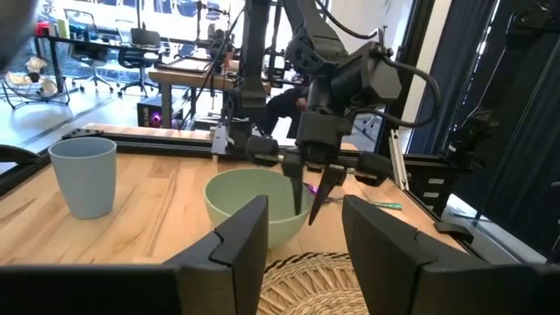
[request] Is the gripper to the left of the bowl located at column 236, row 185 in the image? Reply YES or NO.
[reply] NO
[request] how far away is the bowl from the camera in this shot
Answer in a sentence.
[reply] It's about 18.7 inches away.
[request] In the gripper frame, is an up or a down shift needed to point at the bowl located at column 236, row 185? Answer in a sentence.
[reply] You'd move down.
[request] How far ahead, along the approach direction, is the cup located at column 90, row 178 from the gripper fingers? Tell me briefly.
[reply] Around 10.1 inches forward.
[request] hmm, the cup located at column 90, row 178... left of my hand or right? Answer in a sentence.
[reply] I'd say left.
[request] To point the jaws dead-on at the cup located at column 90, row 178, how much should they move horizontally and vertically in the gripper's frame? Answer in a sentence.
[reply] It's 10.8 inches left and 4.0 inches down in the gripper's frame.
